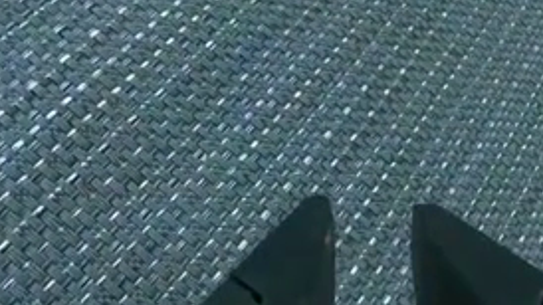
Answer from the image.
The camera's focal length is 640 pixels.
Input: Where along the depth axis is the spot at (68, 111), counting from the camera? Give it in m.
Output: 0.164
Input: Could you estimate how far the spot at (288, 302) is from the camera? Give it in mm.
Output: 71
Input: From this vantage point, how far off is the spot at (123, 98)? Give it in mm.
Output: 170
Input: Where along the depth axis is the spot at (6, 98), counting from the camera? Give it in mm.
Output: 160
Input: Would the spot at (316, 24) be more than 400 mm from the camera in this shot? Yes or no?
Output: no
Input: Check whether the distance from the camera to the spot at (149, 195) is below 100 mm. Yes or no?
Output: no
